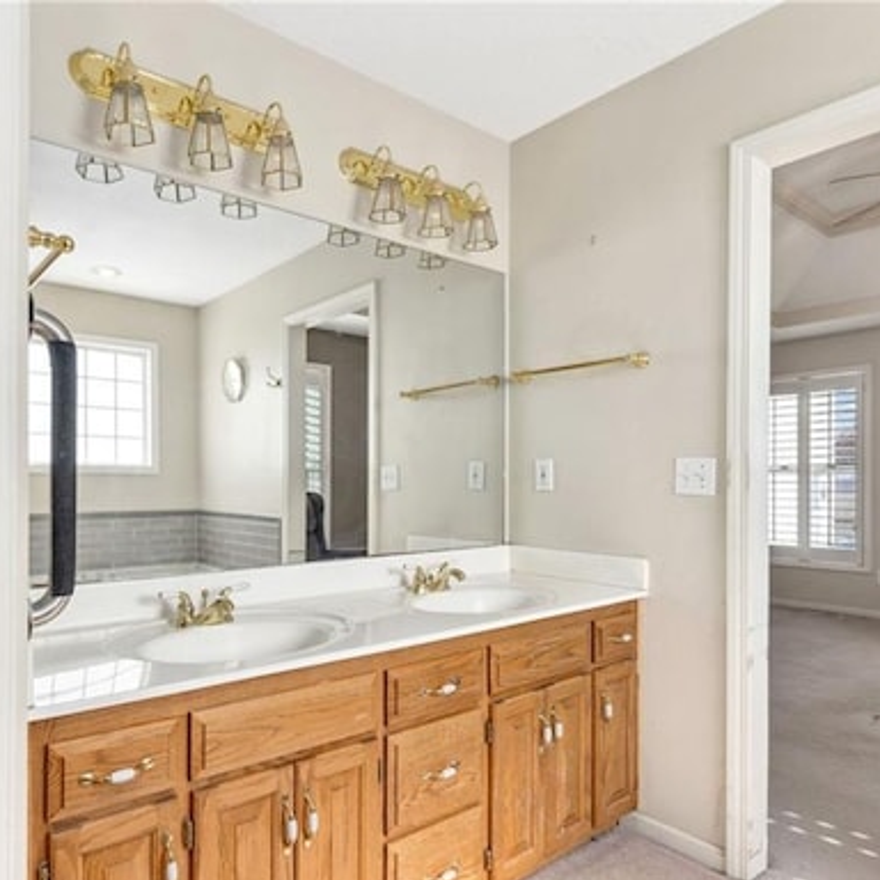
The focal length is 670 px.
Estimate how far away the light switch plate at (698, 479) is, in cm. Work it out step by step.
Edge pixels: (673, 476), (717, 476)
Real span: about 13.6 cm
Apparent span = 717 - 673 = 44 px
Depth = focal length * real span / apparent span = 670 * 13.6 / 44 = 207.1 cm
